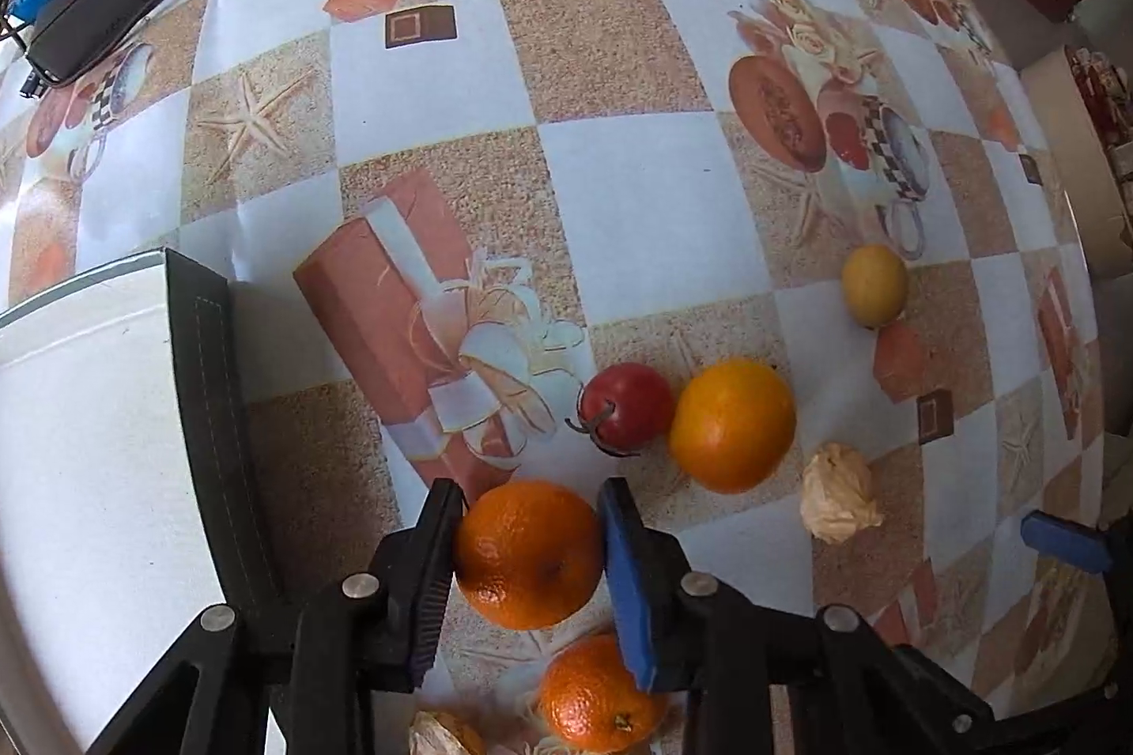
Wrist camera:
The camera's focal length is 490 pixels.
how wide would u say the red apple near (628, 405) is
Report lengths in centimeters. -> Just about 2.4 centimeters.
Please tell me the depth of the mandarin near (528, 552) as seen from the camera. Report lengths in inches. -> Somewhere near 3.8 inches.
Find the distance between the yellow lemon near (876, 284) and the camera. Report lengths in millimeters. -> Estimated at 122 millimeters.
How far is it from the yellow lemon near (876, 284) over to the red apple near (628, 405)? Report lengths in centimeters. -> Somewhere around 9.2 centimeters.
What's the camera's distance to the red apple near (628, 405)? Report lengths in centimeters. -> Its depth is about 11.8 centimeters.
